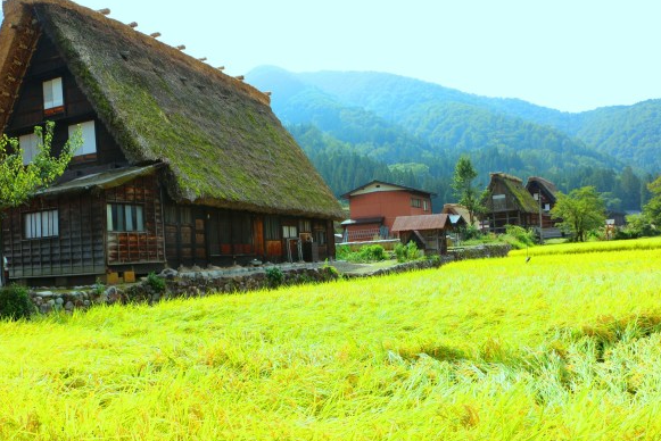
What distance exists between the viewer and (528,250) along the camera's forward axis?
22.8 metres

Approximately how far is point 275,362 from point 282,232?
45.0ft

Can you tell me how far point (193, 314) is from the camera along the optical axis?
583 cm

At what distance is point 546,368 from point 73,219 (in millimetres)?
10718

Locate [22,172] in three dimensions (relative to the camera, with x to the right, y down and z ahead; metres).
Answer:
(-5.12, -0.80, 8.46)

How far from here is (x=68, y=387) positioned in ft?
10.1

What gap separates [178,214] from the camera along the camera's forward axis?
12.7m

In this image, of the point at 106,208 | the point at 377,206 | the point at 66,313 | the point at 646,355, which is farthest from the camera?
the point at 377,206

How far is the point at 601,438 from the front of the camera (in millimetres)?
1872

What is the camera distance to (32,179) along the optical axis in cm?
871

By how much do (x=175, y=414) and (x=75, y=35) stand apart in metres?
13.5

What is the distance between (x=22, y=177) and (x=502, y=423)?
883cm

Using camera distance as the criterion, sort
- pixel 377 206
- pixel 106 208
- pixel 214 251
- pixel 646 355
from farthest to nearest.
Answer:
pixel 377 206, pixel 214 251, pixel 106 208, pixel 646 355

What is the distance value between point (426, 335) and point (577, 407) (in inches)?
68.8

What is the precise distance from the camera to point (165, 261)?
1203 centimetres

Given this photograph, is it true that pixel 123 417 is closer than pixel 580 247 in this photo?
Yes

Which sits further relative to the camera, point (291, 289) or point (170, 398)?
point (291, 289)

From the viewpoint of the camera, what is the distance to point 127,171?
37.5 ft

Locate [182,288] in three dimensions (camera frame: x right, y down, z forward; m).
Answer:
(-2.86, 1.31, 9.88)

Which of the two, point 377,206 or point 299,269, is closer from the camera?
point 299,269

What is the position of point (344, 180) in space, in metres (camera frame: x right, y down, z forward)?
(1.91, -5.67, 72.38)

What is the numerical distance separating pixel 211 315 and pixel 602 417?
14.9 feet

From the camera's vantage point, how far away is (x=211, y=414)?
2.18m
